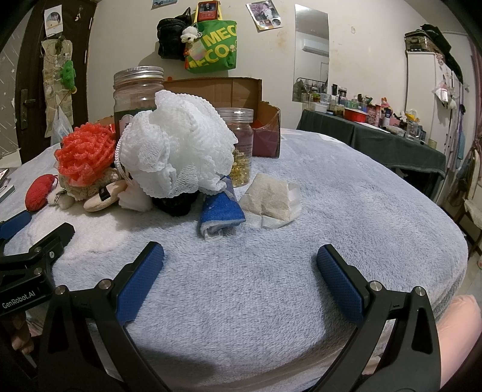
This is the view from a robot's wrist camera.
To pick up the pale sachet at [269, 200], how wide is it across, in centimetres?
around 4.8 centimetres
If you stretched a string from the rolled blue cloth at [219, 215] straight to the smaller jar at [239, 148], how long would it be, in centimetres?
around 8.1 centimetres
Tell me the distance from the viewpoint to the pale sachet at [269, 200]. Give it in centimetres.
around 14.3 centimetres
